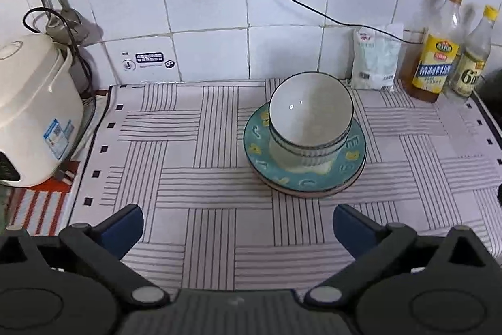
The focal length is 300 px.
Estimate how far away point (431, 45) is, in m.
0.500
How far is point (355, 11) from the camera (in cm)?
53.4
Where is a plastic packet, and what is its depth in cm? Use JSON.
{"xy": [376, 49], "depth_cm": 55.0}
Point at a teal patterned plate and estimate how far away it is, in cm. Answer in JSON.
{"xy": [347, 166], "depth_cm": 45.7}
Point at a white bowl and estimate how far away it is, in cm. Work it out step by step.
Pixel: (311, 108)
Endpoints: (269, 114), (353, 114)
Size in pixels = 353 − 269 = 84 px
True size ≈ 12.2 cm
Depth = focal length × true size / size in pixels = 300 × 12.2 / 84 = 43.6 cm
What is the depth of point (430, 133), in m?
0.534
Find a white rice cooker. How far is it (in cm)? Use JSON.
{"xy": [16, 108], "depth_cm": 38.0}
